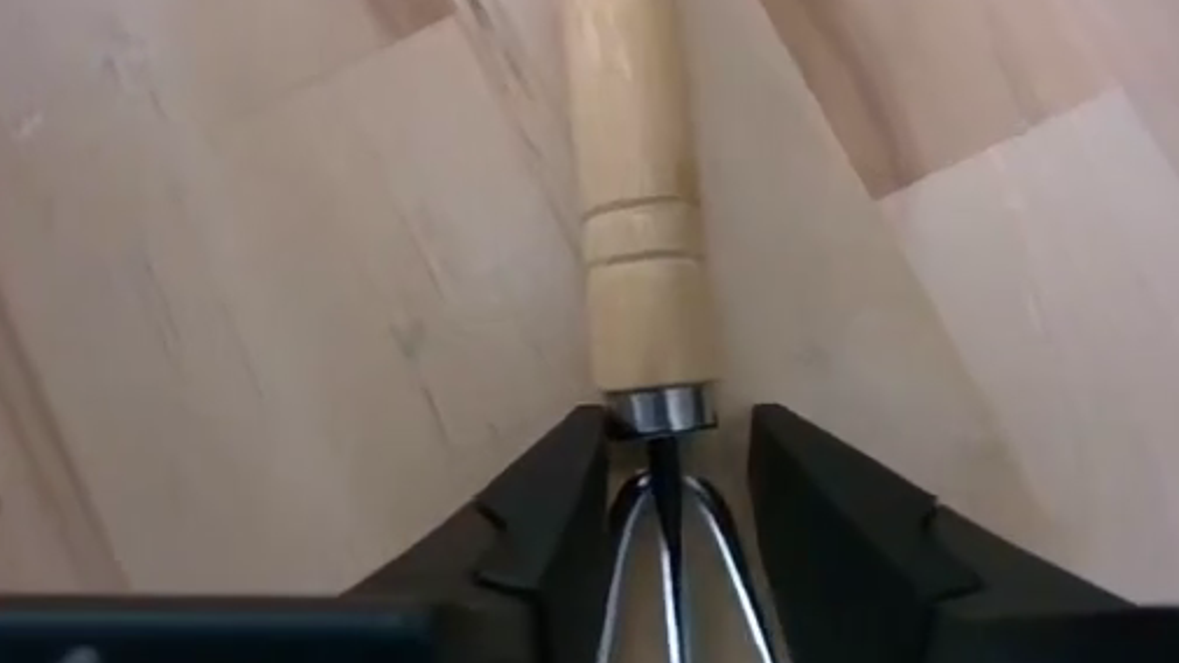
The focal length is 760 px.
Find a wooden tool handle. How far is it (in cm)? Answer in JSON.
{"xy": [631, 115], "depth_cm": 8.4}
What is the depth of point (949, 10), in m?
0.092
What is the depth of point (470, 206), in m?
0.092
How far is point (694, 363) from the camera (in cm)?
8.1
